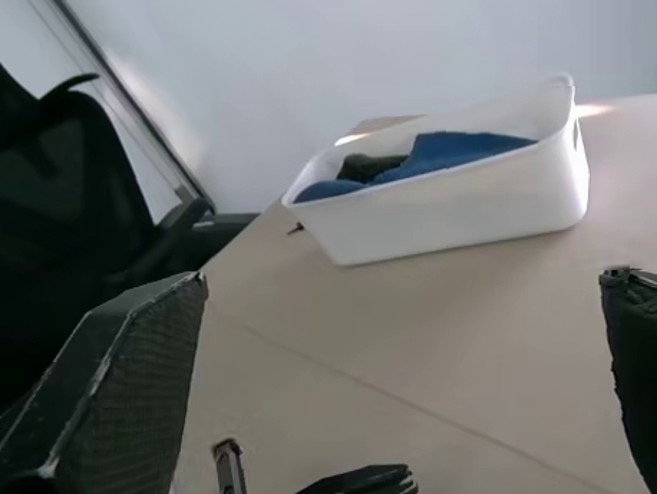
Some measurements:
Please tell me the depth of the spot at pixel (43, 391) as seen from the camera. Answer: 6.3 centimetres
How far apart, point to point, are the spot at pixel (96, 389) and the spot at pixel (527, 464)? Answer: 28.7 centimetres
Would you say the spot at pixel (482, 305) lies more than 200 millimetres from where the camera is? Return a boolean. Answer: true
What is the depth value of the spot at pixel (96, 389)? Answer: 6.2 centimetres
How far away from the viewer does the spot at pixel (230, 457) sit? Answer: 29.6 centimetres
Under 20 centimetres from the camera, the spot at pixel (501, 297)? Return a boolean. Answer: false
